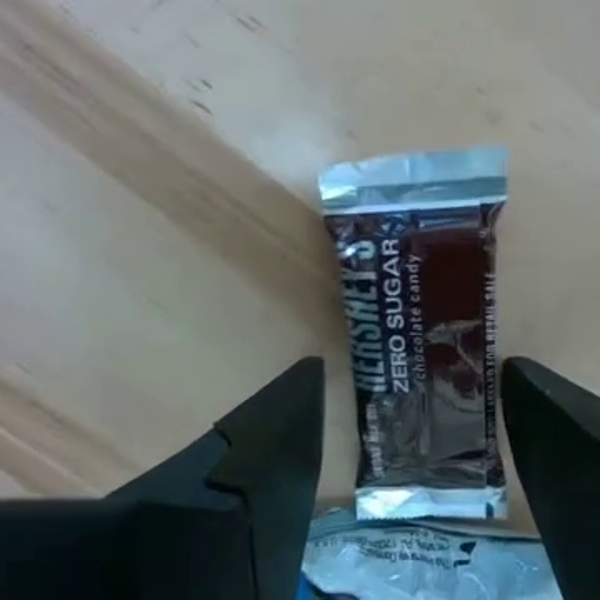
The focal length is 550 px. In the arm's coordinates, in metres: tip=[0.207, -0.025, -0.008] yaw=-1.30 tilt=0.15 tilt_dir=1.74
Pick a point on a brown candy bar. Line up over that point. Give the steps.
Brown candy bar: pixel (415, 342)
Spot straight below the gripper: (429, 388)
Gap right in the picture ≈ -0.003 m
Gap up in the picture ≈ 0.013 m
Picture right, in the arm's axes = (cos(yaw), sin(yaw)) = (cos(-1.30), sin(-1.30)) = (0.267, -0.964)
Picture up, in the arm's axes = (-sin(yaw), cos(yaw)) = (0.964, 0.267)
Move = gap right × picture right + gap up × picture up = -0.003 × (0.267, -0.964) + 0.013 × (0.964, 0.267) = (0.012, 0.006) m
Goal = tip + move = (0.207, -0.025) + (0.012, 0.006) = (0.219, -0.019) m
Length of the move = √(0.012² + 0.006²) = 0.013 m
Lined up to begin with (within 0.02 m)? 0.013 < 0.02, so yes
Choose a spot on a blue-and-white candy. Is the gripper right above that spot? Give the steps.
Blue-and-white candy: pixel (405, 559)
Spot straight below the gripper: (429, 388)
Gap right in the picture ≈ -0.004 m
Gap up in the picture ≈ -0.035 m
Picture right, in the arm's axes = (cos(yaw), sin(yaw)) = (cos(-1.30), sin(-1.30)) = (0.267, -0.964)
Picture up, in the arm's axes = (-sin(yaw), cos(yaw)) = (0.964, 0.267)
Move = gap right × picture right + gap up × picture up = -0.004 × (0.267, -0.964) + (-0.035) × (0.964, 0.267) = (-0.035, -0.005) m
Goal = tip + move = (0.207, -0.025) + (-0.035, -0.005) = (0.172, -0.030) m
Length of the move = √((-0.035)² + (-0.005)²) = 0.035 m
Lined up (within 0.02 m)? 0.035 ≥ 0.02, so no
